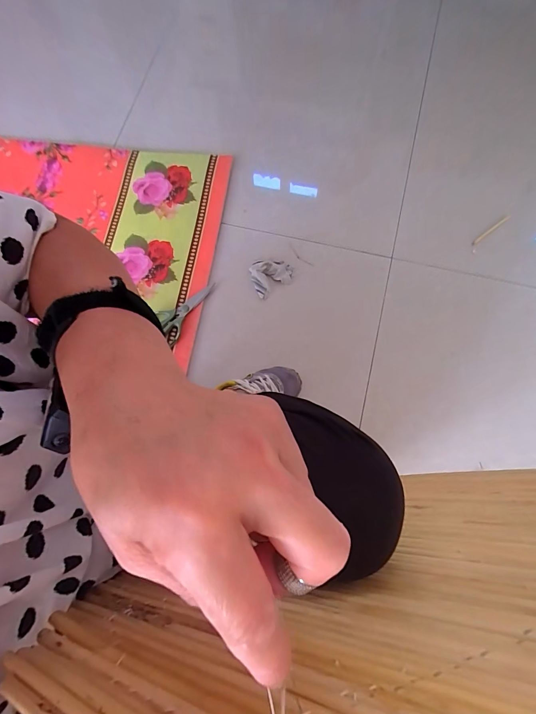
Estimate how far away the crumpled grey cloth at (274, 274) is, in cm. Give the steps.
Edges: (249, 272), (293, 272)
Physical size ≈ 11.2 cm
Size in pixels = 293 − 249 = 44 px
Focal length ≈ 320 px
Distance = focal length × physical size / size in pixels = 320 × 11.2 / 44 = 81.5 cm
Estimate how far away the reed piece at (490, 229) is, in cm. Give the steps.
Edges: (471, 246), (509, 215)
Physical size ≈ 12.2 cm
Size in pixels = √((509 − 471)² + (246 − 215)²) = 49 px
Distance = focal length × physical size / size in pixels = 320 × 12.2 / 49 = 79.7 cm
